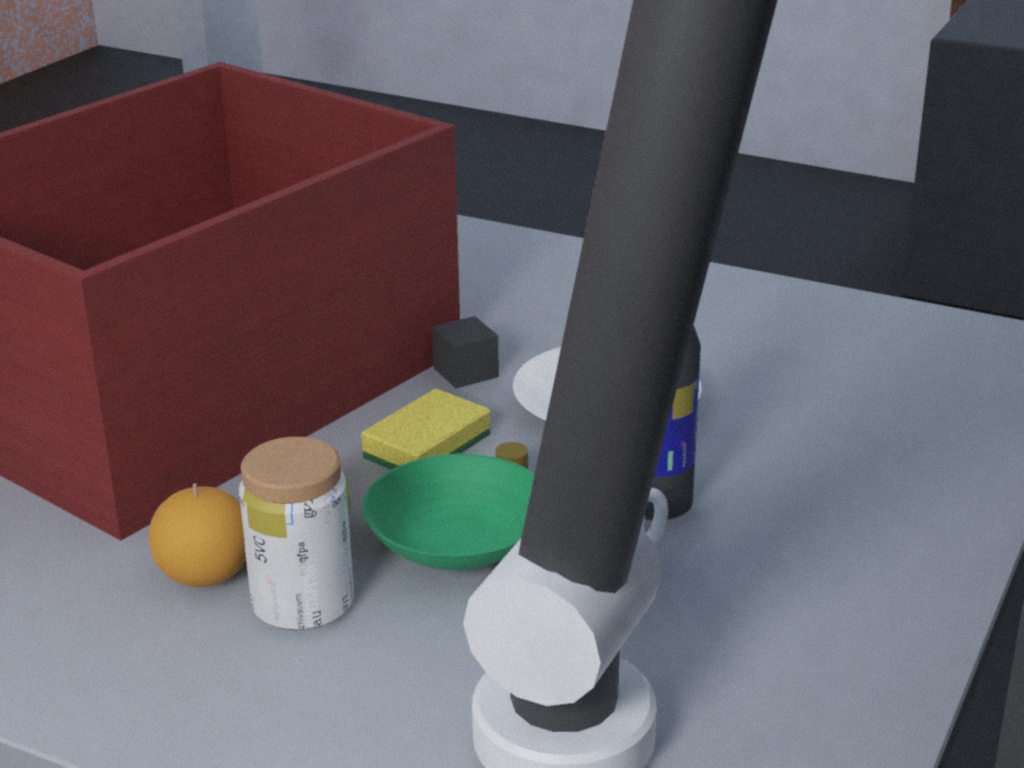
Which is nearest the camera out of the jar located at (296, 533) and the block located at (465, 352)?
The jar is nearer the lens.
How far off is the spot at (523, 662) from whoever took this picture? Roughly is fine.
3 ft from the camera.
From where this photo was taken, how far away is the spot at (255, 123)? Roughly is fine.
The camera is 5 ft from the spot at (255, 123).
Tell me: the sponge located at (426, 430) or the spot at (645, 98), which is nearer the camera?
The spot at (645, 98) sits closer.
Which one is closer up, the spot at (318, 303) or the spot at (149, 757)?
The spot at (149, 757) is in front.
